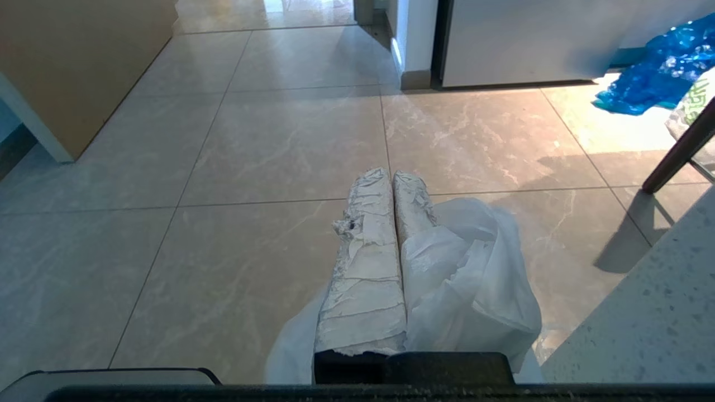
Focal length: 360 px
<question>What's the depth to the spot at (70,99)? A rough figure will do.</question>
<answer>118 centimetres.</answer>
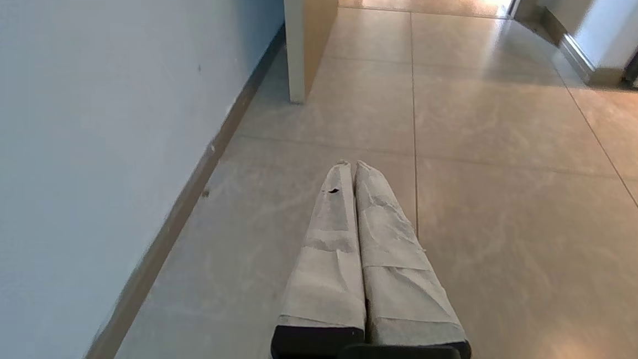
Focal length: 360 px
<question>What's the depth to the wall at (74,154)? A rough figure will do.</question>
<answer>57 centimetres.</answer>
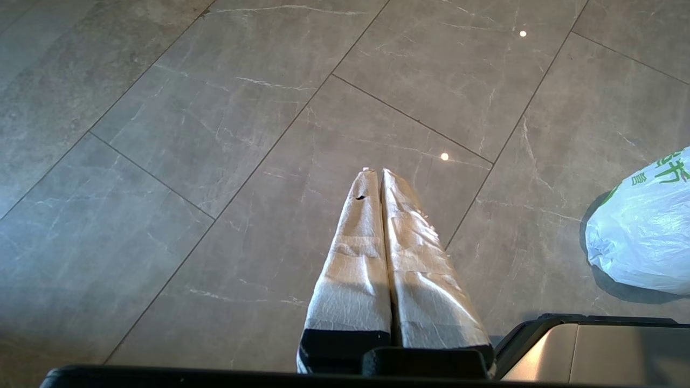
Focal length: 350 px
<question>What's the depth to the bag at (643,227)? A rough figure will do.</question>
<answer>55 centimetres.</answer>
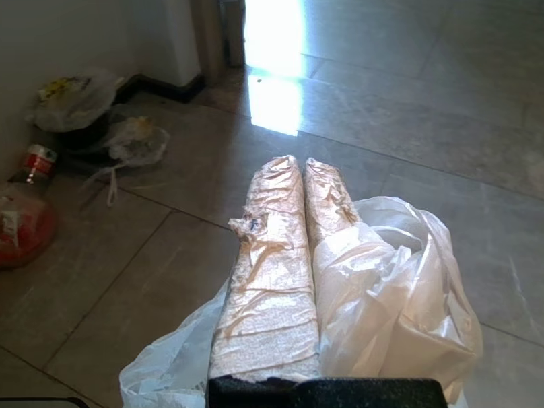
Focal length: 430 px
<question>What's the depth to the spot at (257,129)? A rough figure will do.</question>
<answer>120 centimetres.</answer>
